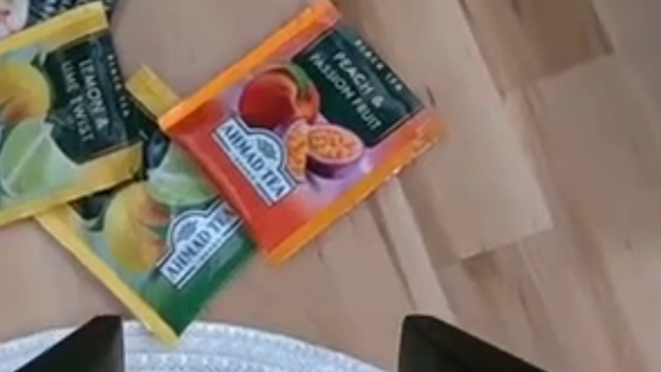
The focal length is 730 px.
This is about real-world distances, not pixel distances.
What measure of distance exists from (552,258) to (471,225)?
0.094ft

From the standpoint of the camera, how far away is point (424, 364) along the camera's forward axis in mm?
98

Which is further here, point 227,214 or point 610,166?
point 610,166

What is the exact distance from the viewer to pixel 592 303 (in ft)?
0.847

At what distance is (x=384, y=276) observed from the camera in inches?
9.95

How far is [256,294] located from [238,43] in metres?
0.090

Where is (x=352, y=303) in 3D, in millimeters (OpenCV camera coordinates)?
(7, 40, 250)

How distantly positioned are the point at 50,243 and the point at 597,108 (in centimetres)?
19.6

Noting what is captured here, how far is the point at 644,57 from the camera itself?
0.276 metres

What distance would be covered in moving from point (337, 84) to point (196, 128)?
5.2 centimetres

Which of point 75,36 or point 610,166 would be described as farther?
point 610,166

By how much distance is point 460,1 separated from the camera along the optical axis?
0.273 metres

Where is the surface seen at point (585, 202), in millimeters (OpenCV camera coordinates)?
(85, 6, 264)

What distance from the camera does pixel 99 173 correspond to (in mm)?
241

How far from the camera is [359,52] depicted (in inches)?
10.35

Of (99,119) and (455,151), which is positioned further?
(455,151)

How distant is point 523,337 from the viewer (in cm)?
25.4

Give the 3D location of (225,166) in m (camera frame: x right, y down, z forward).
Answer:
(-0.036, -0.006, 0.246)

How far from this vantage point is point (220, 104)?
252 mm

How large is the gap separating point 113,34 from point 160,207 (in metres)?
0.068

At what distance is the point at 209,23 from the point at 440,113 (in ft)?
0.289
